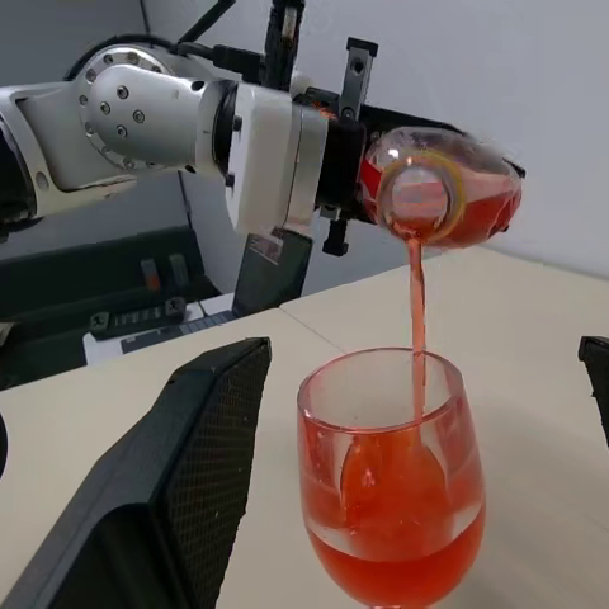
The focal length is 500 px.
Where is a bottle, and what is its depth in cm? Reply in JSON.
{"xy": [438, 189], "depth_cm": 17.9}
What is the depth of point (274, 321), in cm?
69.9
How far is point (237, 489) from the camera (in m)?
0.080
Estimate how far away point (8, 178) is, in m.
0.233
